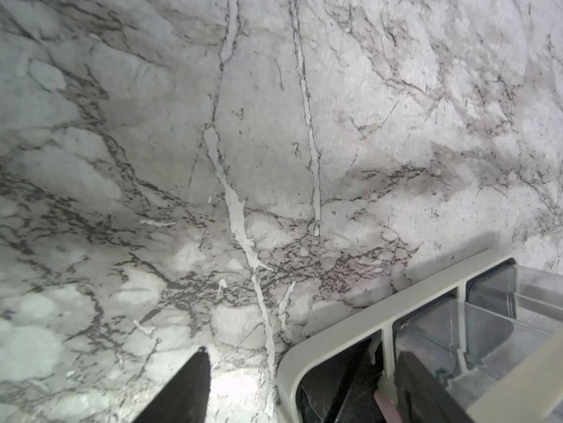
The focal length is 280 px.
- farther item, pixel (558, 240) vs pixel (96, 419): pixel (558, 240)
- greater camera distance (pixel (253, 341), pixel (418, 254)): pixel (418, 254)
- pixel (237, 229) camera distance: 14 cm
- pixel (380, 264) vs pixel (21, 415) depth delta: 7 cm
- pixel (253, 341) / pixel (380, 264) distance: 10 cm
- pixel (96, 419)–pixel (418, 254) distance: 20 cm
